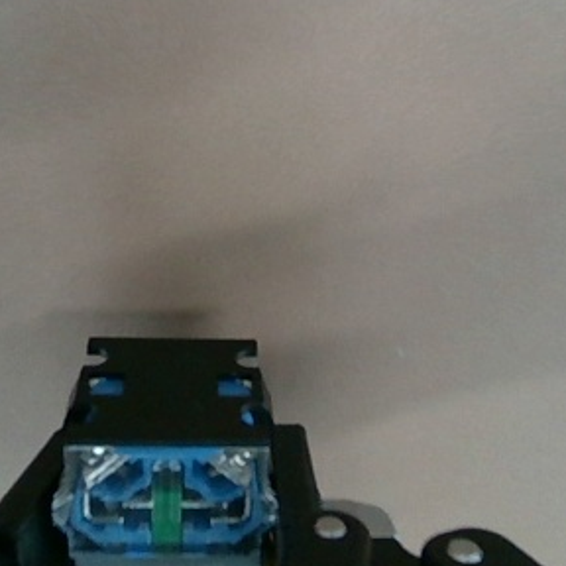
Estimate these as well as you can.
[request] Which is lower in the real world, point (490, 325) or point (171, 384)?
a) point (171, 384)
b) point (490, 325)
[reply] b
